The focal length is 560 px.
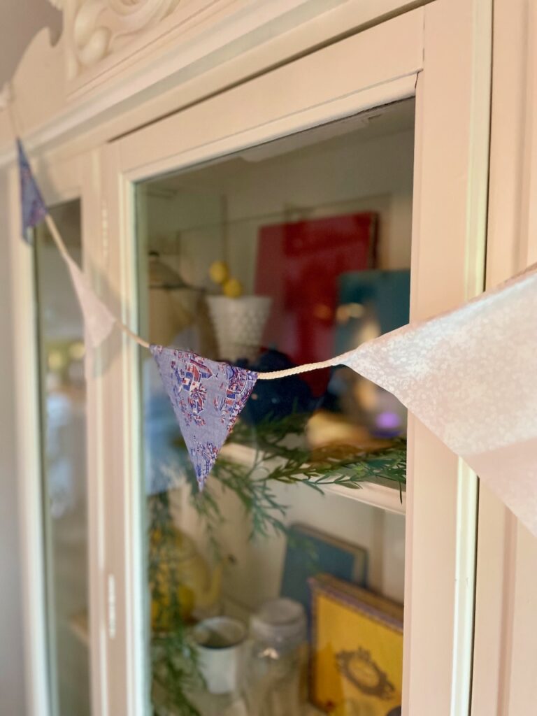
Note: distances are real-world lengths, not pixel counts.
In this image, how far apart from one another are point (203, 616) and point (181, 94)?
0.86m

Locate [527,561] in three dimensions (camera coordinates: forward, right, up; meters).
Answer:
(0.42, 0.19, -0.15)

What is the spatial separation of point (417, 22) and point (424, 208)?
0.48 ft

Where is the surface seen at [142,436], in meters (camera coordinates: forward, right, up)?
(0.86, -0.19, -0.12)

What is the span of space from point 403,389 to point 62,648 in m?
1.08

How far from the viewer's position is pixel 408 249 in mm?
583

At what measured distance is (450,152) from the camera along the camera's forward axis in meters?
0.44

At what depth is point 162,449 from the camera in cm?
90

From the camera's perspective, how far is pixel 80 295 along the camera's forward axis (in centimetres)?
81

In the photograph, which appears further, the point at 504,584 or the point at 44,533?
the point at 44,533

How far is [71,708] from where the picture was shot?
1.15 metres

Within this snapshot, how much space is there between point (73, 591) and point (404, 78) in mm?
1118

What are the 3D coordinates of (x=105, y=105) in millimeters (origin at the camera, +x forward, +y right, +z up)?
(740, -216, 335)

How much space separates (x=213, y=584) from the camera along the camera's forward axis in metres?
1.01

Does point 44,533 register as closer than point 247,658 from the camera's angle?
No

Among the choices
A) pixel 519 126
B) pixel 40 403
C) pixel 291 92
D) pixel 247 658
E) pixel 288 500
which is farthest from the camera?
pixel 40 403

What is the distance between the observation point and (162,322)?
0.87m

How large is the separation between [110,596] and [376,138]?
31.0 inches

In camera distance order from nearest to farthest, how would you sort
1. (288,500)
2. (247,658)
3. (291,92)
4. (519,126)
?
(519,126) < (291,92) < (288,500) < (247,658)

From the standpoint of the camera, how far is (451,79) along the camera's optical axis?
0.43 meters

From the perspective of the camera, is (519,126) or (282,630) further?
(282,630)

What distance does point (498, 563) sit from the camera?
441mm

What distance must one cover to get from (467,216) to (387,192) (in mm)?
217
